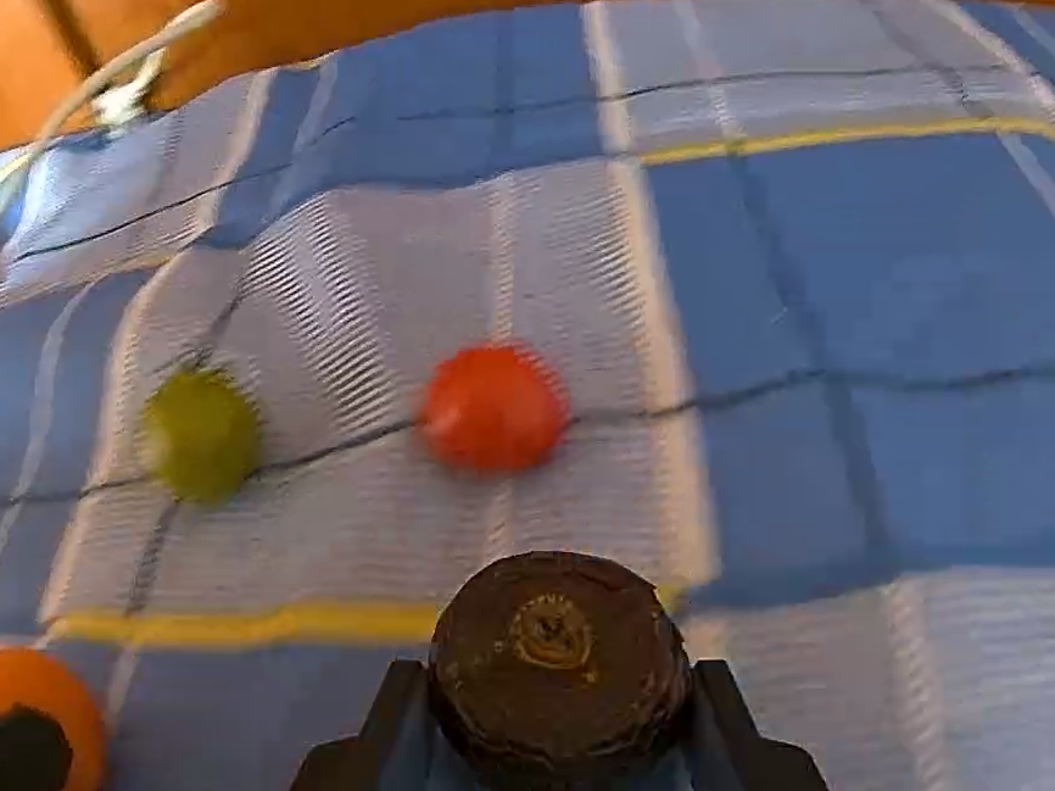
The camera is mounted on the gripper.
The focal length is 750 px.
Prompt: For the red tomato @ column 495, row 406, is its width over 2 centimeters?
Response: Yes.

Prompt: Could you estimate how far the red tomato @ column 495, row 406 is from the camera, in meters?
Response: 0.152 meters.

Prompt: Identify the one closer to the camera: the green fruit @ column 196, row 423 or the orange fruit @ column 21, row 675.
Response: The orange fruit.

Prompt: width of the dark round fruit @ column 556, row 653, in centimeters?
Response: 3.7 centimeters.

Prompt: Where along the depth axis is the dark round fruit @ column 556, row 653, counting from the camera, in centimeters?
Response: 10.8 centimeters.

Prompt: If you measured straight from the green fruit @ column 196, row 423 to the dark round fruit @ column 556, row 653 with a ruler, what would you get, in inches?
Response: 4.2 inches.

